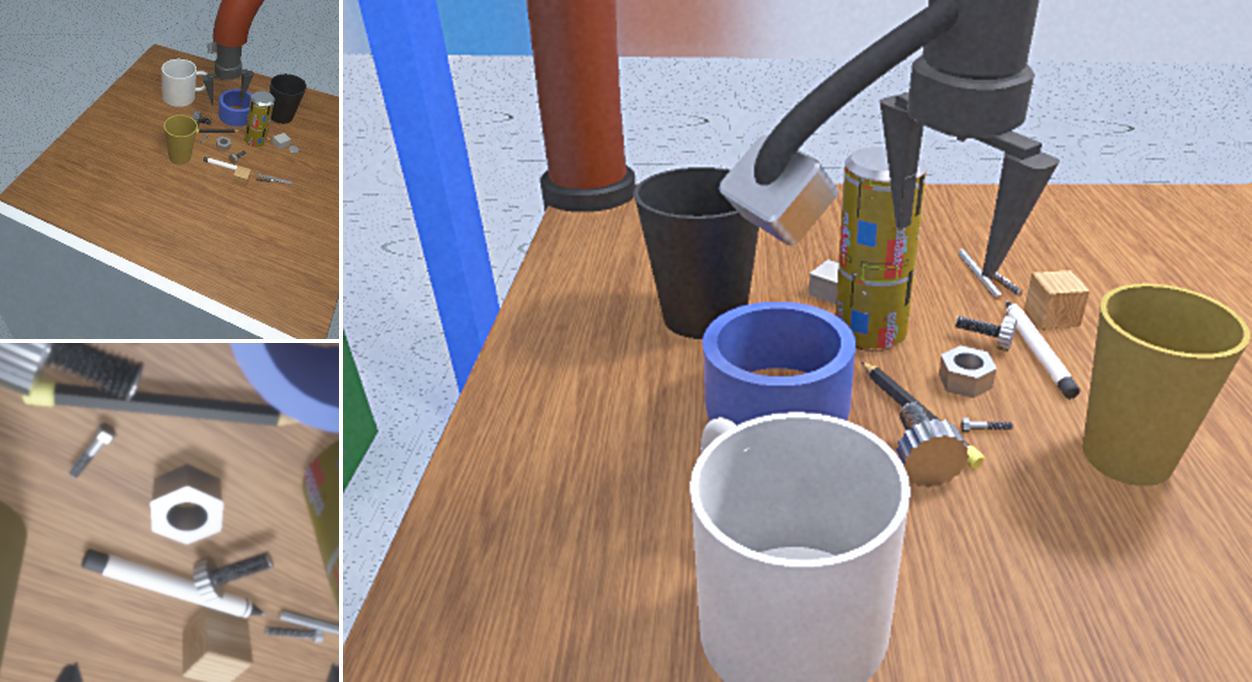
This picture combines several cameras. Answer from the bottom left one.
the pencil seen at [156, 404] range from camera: 17.7cm.
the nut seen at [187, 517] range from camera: 22.5cm.
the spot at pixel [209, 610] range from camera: 28.9cm.
